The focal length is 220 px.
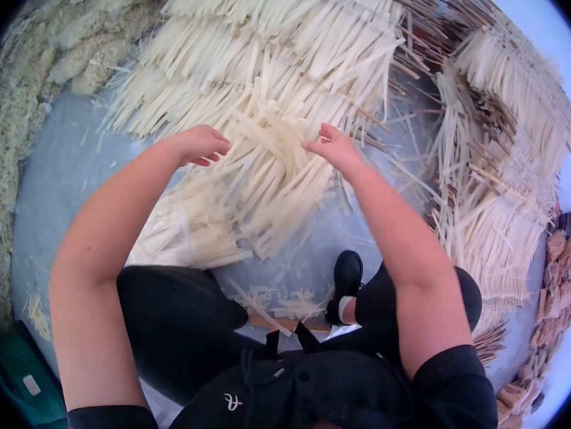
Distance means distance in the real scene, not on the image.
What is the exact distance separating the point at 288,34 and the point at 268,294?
34.23 inches

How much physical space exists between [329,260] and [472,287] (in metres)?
0.471

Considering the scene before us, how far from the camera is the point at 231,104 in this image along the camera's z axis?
62.7 cm

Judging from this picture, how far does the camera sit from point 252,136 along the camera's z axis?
2.001 feet

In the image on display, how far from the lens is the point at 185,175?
0.618 meters

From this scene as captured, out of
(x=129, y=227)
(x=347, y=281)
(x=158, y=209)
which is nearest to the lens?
(x=129, y=227)

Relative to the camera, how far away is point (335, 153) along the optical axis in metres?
0.361

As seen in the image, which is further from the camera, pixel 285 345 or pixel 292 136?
pixel 285 345

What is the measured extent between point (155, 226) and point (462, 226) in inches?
40.81

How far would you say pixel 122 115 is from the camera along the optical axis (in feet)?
2.073

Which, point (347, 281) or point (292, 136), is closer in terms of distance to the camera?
point (292, 136)

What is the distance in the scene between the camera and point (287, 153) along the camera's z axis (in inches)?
23.48

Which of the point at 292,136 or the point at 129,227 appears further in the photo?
the point at 292,136

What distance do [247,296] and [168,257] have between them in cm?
27.5

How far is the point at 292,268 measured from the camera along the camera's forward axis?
0.675 metres

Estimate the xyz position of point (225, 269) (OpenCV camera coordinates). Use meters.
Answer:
(-0.183, 0.170, 0.643)

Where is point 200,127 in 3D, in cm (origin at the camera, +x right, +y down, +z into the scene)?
(-12.6, -12.7, 28.7)

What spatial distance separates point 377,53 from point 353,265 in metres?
0.712

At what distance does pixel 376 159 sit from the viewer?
0.751 metres

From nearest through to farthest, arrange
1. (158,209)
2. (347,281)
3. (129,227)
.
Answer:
(129,227), (158,209), (347,281)

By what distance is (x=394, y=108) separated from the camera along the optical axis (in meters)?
0.783

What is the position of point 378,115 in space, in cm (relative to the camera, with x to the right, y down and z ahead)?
(35.1, -37.1, 71.5)

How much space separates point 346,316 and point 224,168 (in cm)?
56.5
